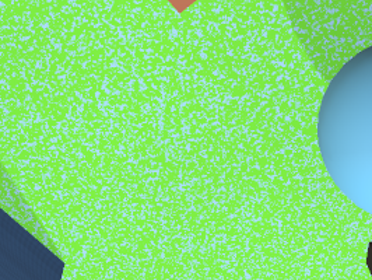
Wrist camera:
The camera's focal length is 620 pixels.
**Question:** How far is the spot at pixel (333, 207) from where the picture was taken? No need to be exact. Reply in plain English.
**Answer:** 0.24 meters or so.

**Question:** Camera distance of the spot at pixel (4, 171)? No need to be exact. Reply in plain English.
**Answer:** Around 0.23 meters.

**Question:** Where along the depth axis is the spot at pixel (204, 111), counting from the camera? No need to be exact. Reply in plain English.
**Answer:** It's about 0.22 meters away.

**Question:** Find the distance between the spot at pixel (96, 50) and the camera. No need to be exact. Reply in plain English.
**Answer:** Somewhere near 0.21 meters.

**Question:** Give the depth of the spot at pixel (80, 55) relative to the camera. No need to be exact. Reply in plain English.
**Answer:** It's 0.21 meters away.

